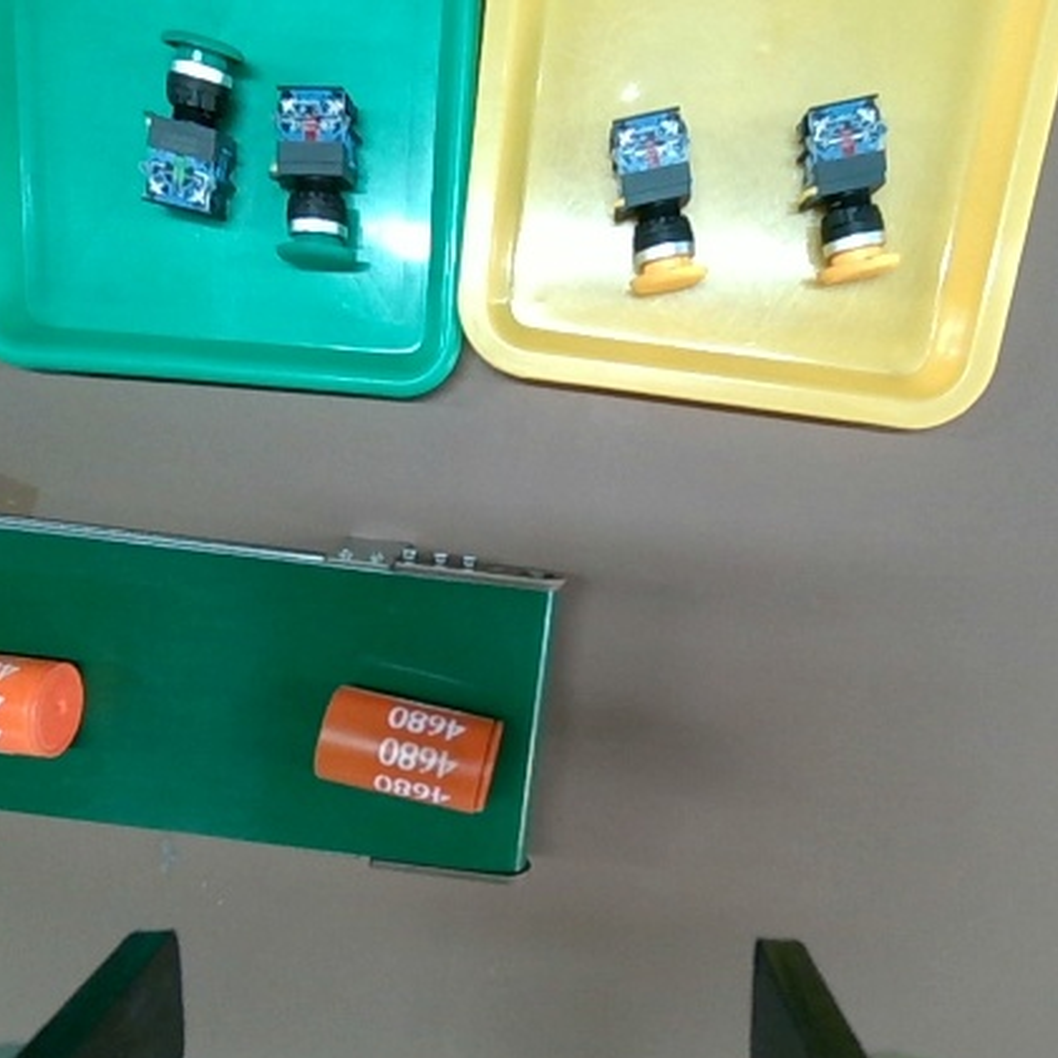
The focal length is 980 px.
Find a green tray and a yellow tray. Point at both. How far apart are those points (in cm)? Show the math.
Green tray: at (89, 278), depth ≈ 50.7 cm
Yellow tray: at (895, 351), depth ≈ 50.0 cm
Gap across the image ≈ 42.1 cm
Depth gap = 50.7 − 50.0 = 0.7 cm
Straight-line distance = √(gap across the image² + depth gap²) = √(42.1² + 0.7²) = 42.1 cm
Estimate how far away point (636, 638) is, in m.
0.54
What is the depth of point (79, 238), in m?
0.50
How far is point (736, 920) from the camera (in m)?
0.58
